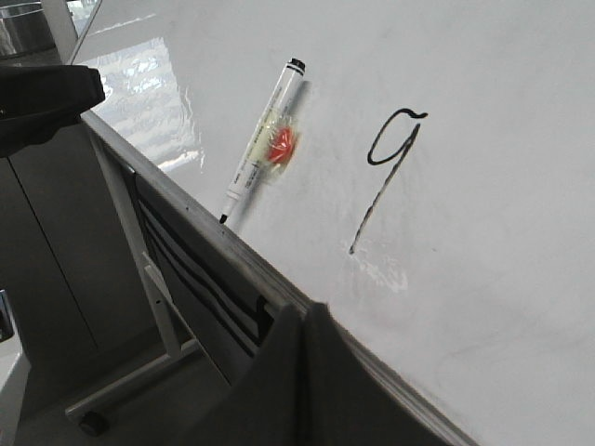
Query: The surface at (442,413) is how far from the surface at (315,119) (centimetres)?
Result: 21.8
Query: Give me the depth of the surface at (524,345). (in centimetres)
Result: 20.7
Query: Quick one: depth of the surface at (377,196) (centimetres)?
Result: 28.7
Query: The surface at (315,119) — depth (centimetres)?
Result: 34.8
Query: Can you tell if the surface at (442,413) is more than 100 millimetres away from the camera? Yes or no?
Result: yes
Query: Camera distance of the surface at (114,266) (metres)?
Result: 1.147
